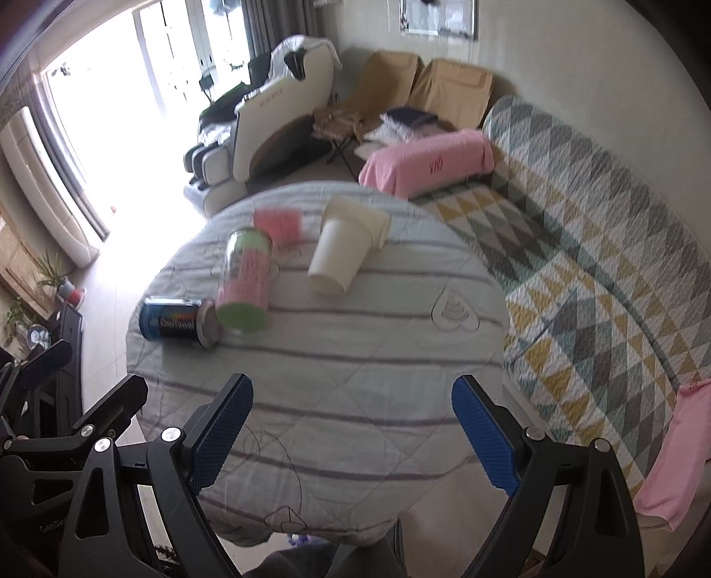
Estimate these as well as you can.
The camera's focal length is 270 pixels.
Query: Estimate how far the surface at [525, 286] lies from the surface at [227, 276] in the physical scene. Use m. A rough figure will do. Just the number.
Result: 0.84
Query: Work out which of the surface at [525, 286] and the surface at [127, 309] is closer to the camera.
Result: surface at [525, 286]
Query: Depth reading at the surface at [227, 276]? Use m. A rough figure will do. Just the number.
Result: 0.31
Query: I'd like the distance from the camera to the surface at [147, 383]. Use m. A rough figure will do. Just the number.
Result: 0.30
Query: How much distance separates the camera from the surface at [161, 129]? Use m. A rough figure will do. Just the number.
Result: 1.75
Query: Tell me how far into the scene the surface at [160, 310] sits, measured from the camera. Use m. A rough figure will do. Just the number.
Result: 0.29
